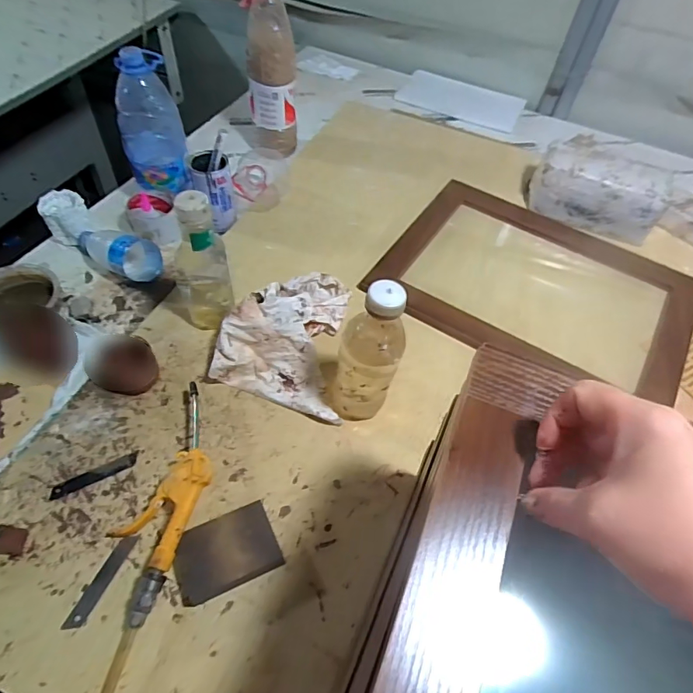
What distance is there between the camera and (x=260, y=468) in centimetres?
56.8

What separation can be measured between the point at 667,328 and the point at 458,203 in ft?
1.32

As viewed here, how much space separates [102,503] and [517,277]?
70.0 cm

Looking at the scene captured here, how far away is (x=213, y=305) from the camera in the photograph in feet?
2.18

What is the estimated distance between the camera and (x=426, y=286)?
77.5 cm

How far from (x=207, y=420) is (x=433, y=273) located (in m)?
0.44

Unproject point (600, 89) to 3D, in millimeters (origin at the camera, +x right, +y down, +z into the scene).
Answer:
(568, -574, 1096)

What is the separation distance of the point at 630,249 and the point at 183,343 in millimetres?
807

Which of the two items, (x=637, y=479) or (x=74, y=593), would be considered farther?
(x=74, y=593)

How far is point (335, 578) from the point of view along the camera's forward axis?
1.635 feet

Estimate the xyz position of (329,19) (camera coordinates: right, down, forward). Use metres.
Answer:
(-0.047, -0.849, 1.259)

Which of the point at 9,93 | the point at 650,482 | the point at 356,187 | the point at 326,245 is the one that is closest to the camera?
the point at 650,482

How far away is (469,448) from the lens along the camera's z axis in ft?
0.94

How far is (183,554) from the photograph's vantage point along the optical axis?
48.2 cm

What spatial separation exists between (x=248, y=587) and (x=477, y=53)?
1243 mm

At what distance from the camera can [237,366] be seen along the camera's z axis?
621mm

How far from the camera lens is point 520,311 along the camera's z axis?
2.524 ft

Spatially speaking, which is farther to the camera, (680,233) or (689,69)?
(689,69)

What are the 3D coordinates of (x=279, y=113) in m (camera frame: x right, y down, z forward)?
(-0.130, -0.445, 0.919)

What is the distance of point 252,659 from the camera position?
1.479 ft

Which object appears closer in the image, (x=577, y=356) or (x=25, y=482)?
(x=25, y=482)

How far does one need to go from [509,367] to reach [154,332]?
517 mm

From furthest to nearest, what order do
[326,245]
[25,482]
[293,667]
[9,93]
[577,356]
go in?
1. [9,93]
2. [326,245]
3. [577,356]
4. [25,482]
5. [293,667]
